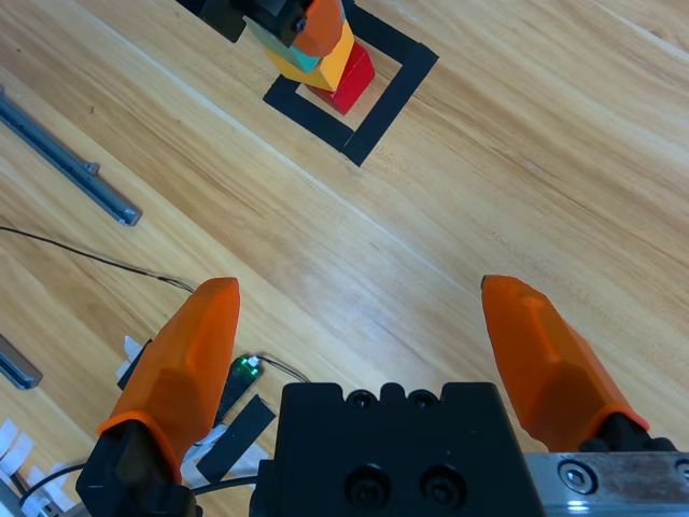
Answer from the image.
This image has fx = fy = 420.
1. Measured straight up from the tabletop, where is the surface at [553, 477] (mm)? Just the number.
249
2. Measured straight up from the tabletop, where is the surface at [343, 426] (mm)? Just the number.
255
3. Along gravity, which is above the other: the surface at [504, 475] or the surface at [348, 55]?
surface at [504, 475]
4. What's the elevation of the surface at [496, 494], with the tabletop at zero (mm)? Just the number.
260
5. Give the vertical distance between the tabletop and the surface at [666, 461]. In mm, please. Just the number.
242
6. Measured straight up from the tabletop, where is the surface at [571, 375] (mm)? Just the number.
221
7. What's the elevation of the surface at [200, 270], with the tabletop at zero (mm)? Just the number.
0
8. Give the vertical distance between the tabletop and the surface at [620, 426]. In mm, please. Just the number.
233
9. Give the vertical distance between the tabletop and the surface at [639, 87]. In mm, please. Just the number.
0
